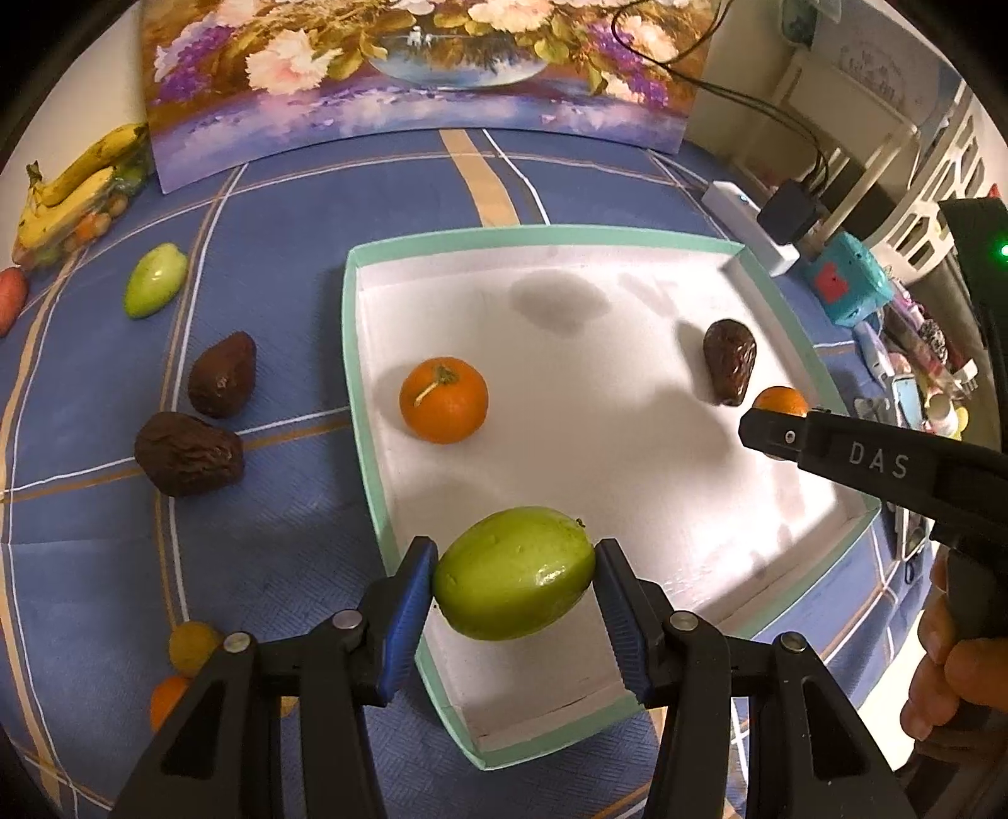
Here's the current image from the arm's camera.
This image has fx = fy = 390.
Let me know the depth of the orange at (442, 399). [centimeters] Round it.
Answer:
approximately 14 centimeters
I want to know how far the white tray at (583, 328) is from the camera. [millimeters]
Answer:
approximately 204 millimeters
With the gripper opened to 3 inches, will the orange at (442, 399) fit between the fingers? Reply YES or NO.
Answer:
YES
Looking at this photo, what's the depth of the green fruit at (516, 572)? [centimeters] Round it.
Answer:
approximately 10 centimeters
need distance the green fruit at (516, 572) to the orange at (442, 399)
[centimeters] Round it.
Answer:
approximately 7 centimeters
